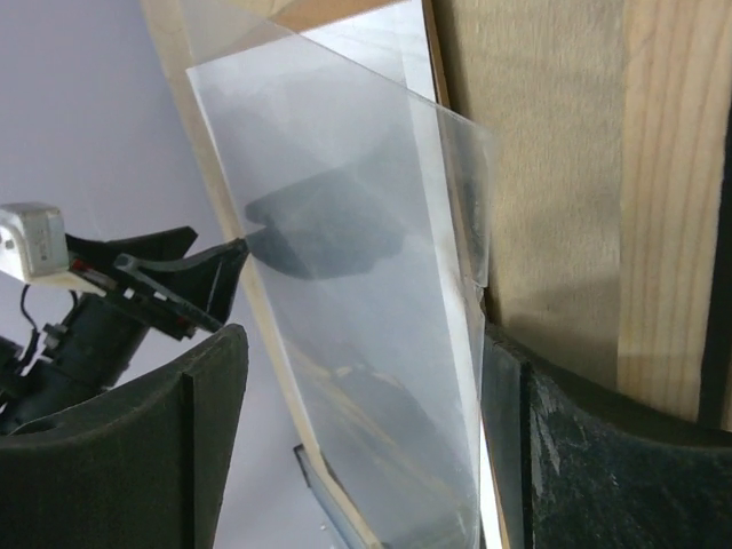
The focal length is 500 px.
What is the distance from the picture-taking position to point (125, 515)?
0.072 meters

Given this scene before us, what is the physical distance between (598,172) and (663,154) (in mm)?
25

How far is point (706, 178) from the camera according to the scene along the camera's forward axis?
0.219 ft

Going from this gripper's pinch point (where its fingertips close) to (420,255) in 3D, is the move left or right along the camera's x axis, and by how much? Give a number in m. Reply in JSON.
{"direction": "right", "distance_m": 0.020}

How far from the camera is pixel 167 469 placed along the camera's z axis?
8.7 centimetres

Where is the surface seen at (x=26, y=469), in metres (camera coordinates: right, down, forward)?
(-0.036, 0.021, 0.052)

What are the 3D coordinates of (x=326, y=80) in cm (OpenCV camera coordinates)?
(-1.4, -6.9, 17.7)

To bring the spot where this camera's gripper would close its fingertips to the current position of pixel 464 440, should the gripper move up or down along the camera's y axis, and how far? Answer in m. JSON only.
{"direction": "down", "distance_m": 0.046}

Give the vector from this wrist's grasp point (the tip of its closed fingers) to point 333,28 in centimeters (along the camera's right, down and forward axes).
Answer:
(-0.9, -9.6, 1.0)

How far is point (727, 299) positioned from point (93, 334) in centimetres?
37.0

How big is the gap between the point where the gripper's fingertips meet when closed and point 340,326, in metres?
0.135

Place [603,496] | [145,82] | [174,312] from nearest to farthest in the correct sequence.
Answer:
1. [603,496]
2. [174,312]
3. [145,82]

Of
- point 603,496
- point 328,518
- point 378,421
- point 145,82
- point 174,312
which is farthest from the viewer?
point 328,518

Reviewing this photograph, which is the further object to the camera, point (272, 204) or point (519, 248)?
point (272, 204)

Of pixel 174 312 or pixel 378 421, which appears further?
pixel 174 312

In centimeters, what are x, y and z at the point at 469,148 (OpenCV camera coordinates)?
(2.5, -3.1, 12.1)

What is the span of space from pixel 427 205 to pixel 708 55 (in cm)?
9.1

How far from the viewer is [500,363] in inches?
4.73

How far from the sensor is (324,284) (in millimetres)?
277

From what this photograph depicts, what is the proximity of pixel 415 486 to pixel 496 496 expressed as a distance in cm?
10.3

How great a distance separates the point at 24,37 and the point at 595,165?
0.551 meters

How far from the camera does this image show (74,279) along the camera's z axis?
1.065 feet

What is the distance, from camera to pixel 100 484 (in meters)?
0.065

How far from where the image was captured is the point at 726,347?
0.250ft

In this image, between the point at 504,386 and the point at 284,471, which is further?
the point at 284,471

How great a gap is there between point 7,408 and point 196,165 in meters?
0.309

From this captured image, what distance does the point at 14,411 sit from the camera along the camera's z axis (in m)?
0.334
